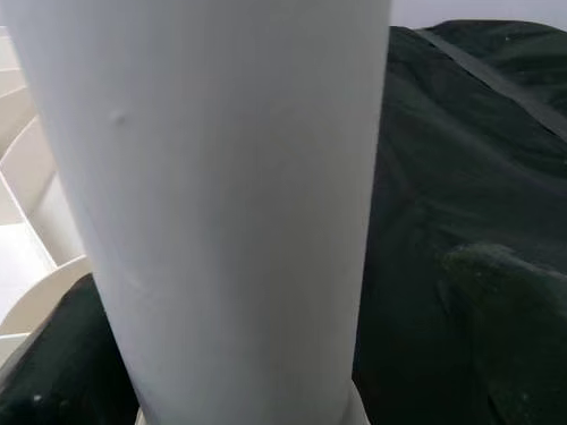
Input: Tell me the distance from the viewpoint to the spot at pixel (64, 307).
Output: The depth of the spot at pixel (64, 307) is 6.8 centimetres.
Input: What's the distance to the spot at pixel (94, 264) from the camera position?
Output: The range from the camera to the spot at pixel (94, 264) is 5.8 centimetres.
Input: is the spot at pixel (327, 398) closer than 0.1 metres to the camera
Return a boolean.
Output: True
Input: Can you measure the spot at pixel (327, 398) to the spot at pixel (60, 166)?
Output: The distance from the spot at pixel (327, 398) to the spot at pixel (60, 166) is 4.6 centimetres.
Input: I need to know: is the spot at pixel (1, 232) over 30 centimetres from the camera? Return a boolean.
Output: False
